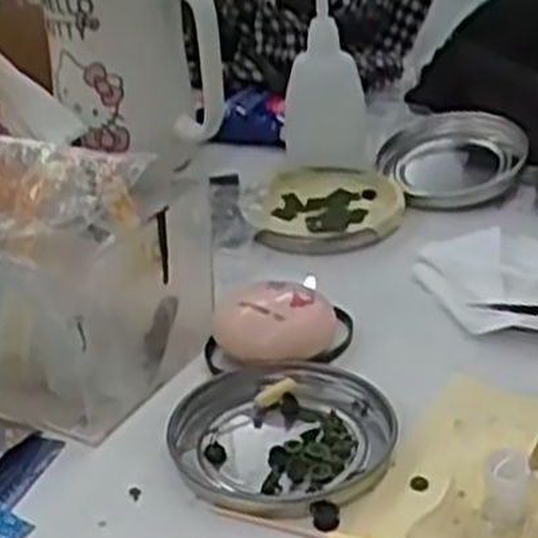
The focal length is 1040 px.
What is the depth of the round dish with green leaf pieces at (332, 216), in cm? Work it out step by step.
Endpoints: (238, 205), (406, 205)
True size ≈ 8.5 cm
Apparent size = 406 − 238 = 168 px
Distance = focal length × true size / apparent size = 1040 × 8.5 / 168 = 52.6 cm
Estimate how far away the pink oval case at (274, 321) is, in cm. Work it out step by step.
Endpoints: (212, 322), (337, 319)
True size ≈ 5.0 cm
Apparent size = √((337 − 212)² + (322 − 319)²) = 125 px
Distance = focal length × true size / apparent size = 1040 × 5.0 / 125 = 41.6 cm
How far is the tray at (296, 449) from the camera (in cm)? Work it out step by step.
Endpoints: (165, 438), (398, 438)
True size ≈ 8.3 cm
Apparent size = 398 − 165 = 233 px
Distance = focal length × true size / apparent size = 1040 × 8.3 / 233 = 37.0 cm
